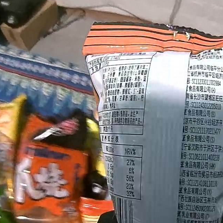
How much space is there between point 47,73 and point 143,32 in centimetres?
23.2

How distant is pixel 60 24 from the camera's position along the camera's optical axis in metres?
0.952

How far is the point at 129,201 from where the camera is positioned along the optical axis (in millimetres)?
75

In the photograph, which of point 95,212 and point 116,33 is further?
point 95,212

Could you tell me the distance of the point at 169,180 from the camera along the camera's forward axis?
68 millimetres

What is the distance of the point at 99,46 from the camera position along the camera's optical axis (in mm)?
103

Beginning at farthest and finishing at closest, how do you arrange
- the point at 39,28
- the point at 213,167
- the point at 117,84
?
the point at 39,28, the point at 117,84, the point at 213,167

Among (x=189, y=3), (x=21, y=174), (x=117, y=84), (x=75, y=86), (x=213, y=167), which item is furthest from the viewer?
(x=189, y=3)

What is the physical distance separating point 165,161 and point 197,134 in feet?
0.047

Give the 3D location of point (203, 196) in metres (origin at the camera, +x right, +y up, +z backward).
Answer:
(0.030, -0.028, -0.062)

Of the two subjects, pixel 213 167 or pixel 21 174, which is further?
pixel 21 174

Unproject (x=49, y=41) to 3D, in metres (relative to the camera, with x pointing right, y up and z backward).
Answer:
(-0.291, 0.317, -0.919)

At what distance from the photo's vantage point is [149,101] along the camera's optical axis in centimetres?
7.5

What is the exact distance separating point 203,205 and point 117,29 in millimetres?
89

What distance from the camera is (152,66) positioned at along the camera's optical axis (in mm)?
80

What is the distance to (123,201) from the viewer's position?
0.076m

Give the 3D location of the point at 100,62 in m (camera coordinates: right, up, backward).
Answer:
(-0.006, 0.022, -0.097)

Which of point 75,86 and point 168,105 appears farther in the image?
point 75,86

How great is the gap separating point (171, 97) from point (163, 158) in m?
0.021

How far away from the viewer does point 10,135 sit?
256mm

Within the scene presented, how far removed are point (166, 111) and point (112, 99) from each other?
0.90 inches

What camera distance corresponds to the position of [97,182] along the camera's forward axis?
8.72 inches

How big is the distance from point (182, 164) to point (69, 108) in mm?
235
